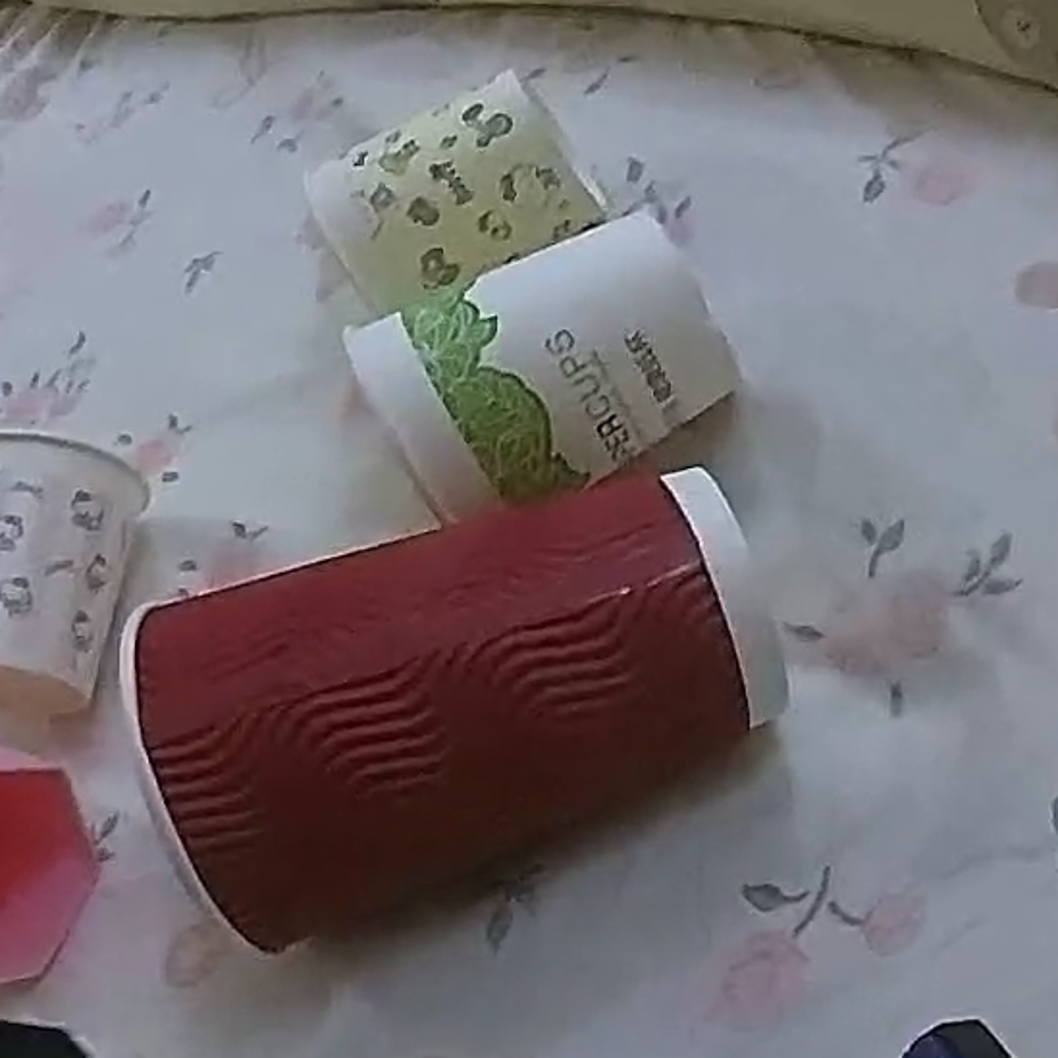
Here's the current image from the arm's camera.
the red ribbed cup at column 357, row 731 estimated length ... 12.8cm
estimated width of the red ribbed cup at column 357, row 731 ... 7.0cm
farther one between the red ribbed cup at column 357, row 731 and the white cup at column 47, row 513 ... The white cup
